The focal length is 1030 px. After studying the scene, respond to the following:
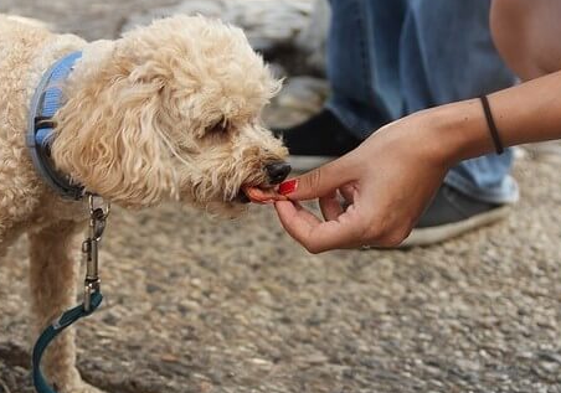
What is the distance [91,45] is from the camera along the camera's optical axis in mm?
2313

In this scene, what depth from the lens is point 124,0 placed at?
21.4 ft

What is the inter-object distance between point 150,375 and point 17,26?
0.95 m

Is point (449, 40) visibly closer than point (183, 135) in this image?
No

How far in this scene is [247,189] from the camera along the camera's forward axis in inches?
89.1

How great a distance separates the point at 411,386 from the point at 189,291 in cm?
77

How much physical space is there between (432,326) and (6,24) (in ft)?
5.05

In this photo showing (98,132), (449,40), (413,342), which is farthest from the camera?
(449,40)

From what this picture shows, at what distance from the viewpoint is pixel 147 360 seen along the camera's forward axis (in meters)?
2.77

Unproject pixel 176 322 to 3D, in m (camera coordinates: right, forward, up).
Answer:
(-0.30, 2.99, -0.37)

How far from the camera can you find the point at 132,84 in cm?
217

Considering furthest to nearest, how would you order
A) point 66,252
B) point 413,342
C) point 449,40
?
point 449,40 > point 413,342 > point 66,252

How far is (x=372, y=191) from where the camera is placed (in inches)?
76.9

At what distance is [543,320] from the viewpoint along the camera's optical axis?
3.24 meters

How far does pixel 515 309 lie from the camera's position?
3298 mm

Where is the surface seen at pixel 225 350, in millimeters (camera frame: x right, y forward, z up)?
(-154, 2881, -430)

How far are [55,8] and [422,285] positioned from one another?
3590 millimetres

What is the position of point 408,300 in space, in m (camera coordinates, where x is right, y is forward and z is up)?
(0.41, 3.29, -0.33)

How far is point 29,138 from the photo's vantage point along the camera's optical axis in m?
2.20

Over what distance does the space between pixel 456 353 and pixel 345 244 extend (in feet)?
3.71

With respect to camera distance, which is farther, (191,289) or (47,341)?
(191,289)

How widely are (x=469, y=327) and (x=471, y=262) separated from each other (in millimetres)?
497

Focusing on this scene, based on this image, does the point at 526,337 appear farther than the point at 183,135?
Yes
